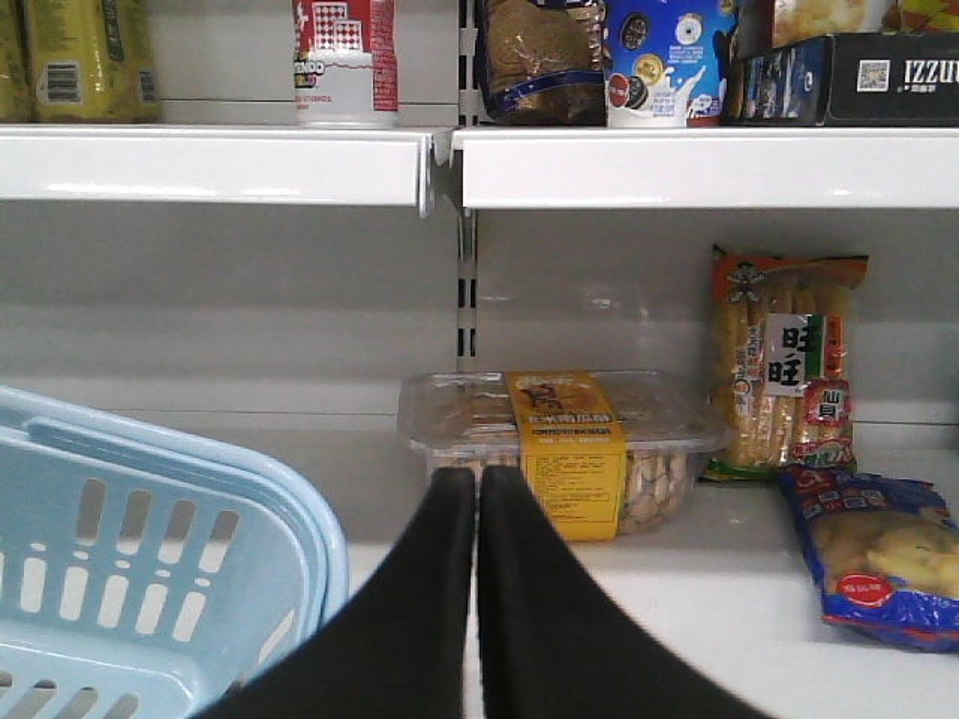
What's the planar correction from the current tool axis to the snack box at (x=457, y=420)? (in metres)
0.011 metres left / 0.184 metres down
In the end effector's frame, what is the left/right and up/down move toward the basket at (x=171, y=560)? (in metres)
0.127 metres left / 0.129 metres down
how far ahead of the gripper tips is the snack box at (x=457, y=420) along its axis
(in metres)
0.392 metres
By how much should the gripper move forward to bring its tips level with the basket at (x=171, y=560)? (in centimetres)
16.0 centimetres
